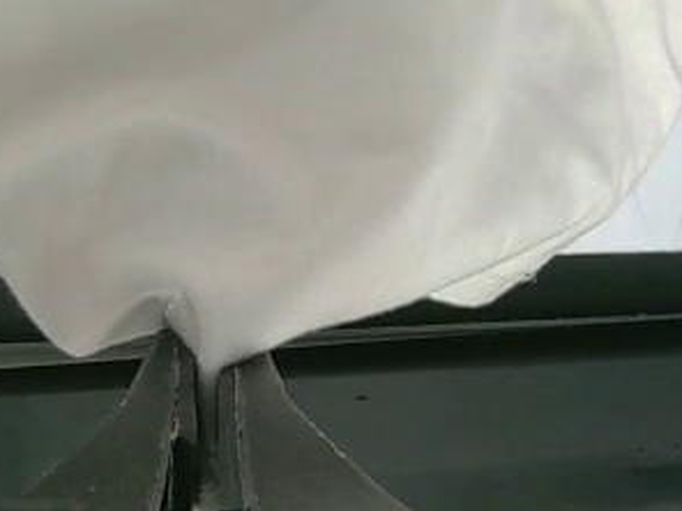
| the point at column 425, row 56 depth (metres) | 0.189 |
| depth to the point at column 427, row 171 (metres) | 0.189 |
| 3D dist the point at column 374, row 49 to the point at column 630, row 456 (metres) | 0.185 |
